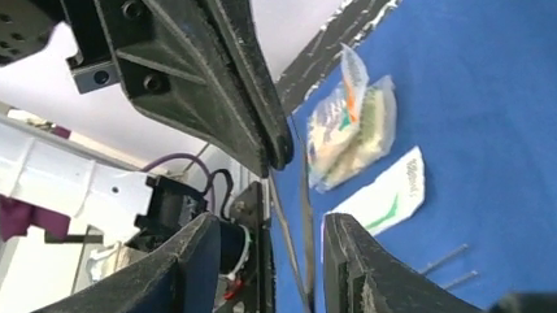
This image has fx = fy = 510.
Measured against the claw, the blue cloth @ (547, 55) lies right.
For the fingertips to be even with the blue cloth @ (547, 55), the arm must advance 20.2 centimeters.
